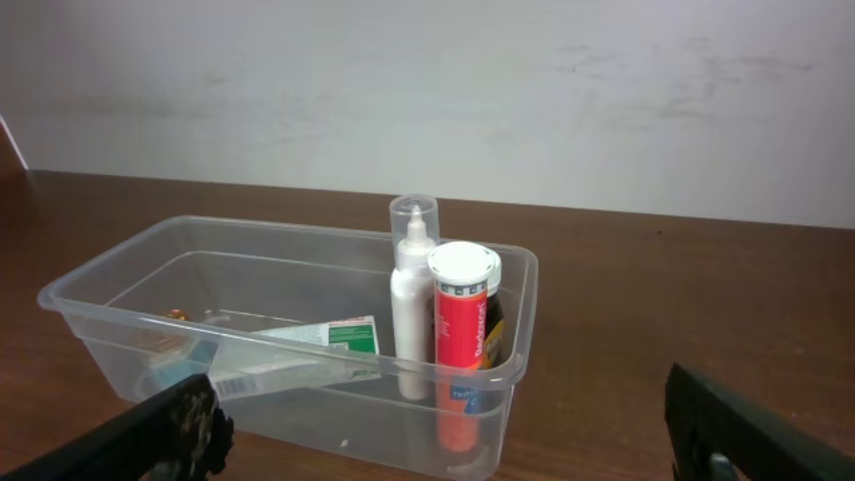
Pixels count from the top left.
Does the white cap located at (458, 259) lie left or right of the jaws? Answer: Right.
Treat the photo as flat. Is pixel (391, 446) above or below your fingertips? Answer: Below.
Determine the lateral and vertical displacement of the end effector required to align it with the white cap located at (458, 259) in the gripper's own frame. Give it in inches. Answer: Right by 0.7 inches and down by 1.2 inches.
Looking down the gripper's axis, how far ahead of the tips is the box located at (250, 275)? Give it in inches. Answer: 10.6 inches.
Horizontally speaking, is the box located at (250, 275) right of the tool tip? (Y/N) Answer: N.
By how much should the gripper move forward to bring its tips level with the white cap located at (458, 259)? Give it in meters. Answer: 0.125 meters.
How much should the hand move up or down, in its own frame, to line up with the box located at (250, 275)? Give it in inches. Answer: Down by 4.8 inches.
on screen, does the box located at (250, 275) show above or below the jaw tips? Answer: Above.
